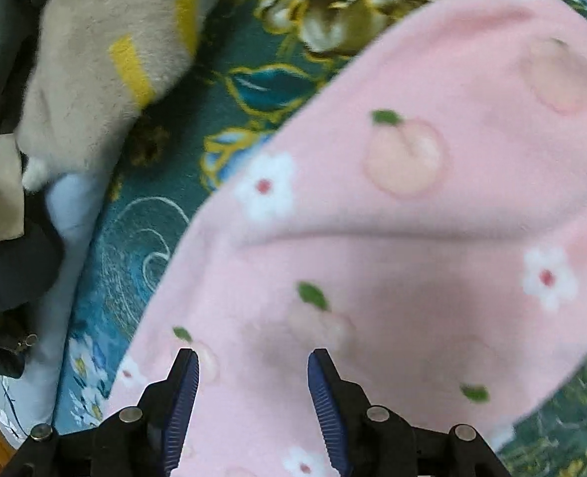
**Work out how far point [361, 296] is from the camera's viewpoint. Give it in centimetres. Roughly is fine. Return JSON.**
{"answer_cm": 14}

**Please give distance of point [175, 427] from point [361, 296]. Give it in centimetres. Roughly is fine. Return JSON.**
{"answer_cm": 10}

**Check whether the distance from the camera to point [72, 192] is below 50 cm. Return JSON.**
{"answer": true}

